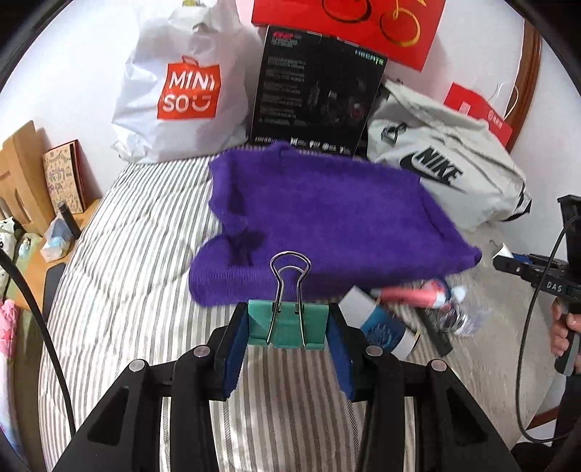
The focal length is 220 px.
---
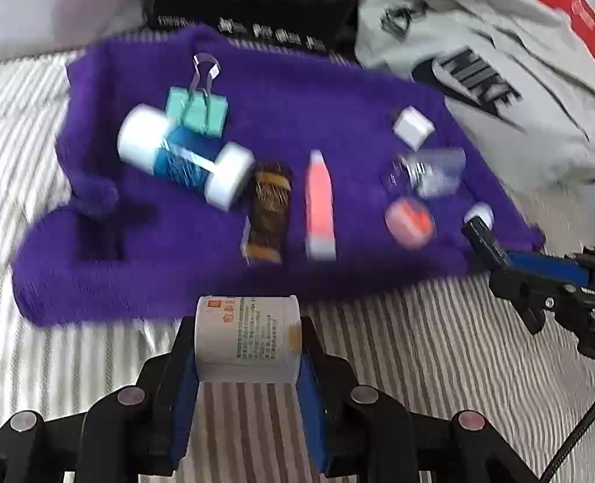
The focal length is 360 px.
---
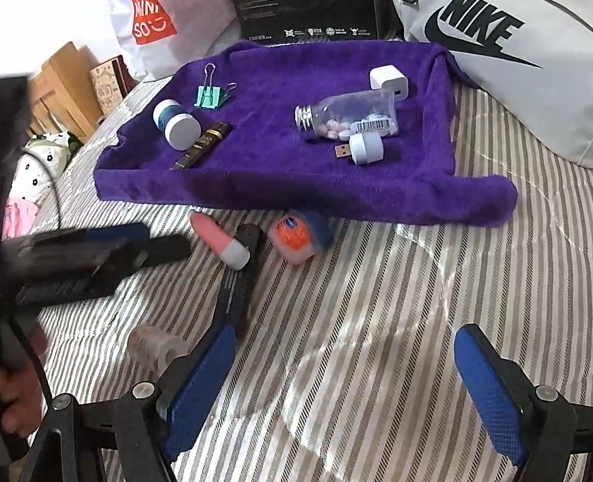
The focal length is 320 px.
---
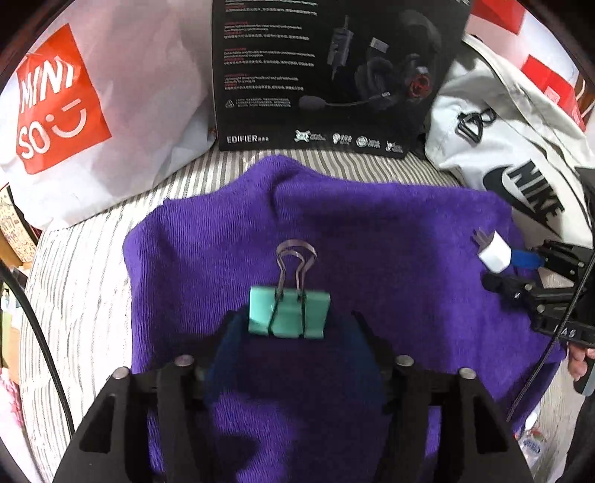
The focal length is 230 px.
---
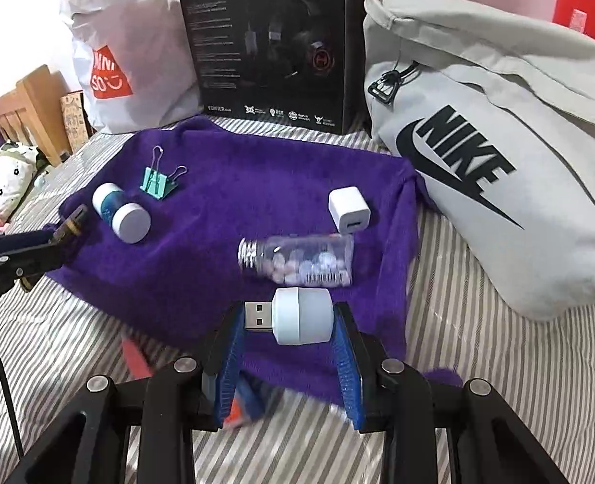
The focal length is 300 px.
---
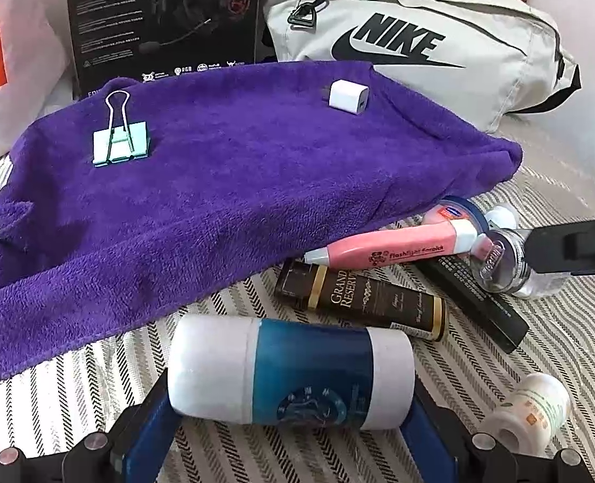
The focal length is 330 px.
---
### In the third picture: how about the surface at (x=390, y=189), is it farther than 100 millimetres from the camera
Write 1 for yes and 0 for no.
1

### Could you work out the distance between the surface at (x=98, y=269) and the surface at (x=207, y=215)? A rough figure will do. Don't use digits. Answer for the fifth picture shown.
one hundred twenty-three millimetres

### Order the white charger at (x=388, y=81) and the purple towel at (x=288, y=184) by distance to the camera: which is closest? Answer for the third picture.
the purple towel

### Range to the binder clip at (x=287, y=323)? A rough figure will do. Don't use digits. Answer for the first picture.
one hundred seven millimetres

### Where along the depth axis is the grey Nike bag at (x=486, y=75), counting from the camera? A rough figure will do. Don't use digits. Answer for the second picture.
three hundred twenty millimetres

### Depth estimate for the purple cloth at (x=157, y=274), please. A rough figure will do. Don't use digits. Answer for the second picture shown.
one hundred forty-one millimetres

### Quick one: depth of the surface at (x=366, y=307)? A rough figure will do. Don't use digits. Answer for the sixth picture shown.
one hundred thirty-five millimetres

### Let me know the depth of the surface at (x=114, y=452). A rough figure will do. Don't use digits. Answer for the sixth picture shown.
fifty-nine millimetres

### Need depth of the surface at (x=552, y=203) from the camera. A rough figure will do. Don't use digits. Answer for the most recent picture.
two hundred fifty-two millimetres

